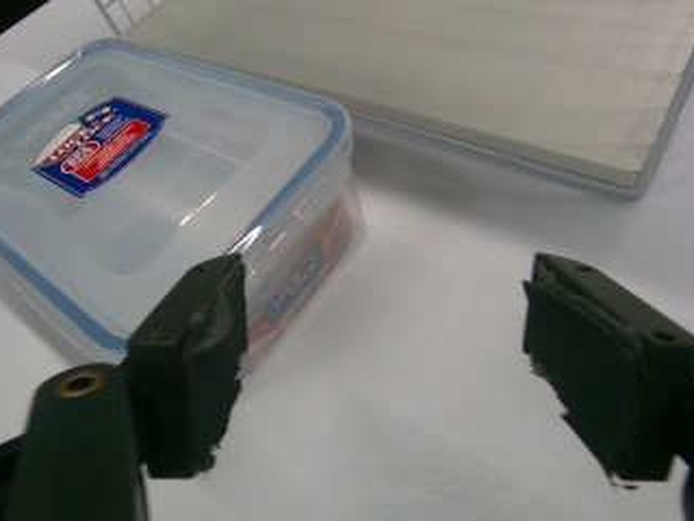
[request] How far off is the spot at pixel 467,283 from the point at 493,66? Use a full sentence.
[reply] The point at 493,66 and the spot at pixel 467,283 sit about 136 millimetres from each other.
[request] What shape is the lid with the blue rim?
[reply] Rectangular with rounded corners.
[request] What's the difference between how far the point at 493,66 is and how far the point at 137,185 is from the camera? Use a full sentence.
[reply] The distance from the camera to the point at 493,66 minus the distance to the point at 137,185 comes out to 81 millimetres.
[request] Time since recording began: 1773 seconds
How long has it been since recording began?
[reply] 1773 seconds.
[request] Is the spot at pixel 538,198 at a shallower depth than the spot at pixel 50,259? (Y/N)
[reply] N
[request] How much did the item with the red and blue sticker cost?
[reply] Can't tell from the photo.
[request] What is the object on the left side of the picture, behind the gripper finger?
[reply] It is a clear plastic storage container with a blue-edged lid.
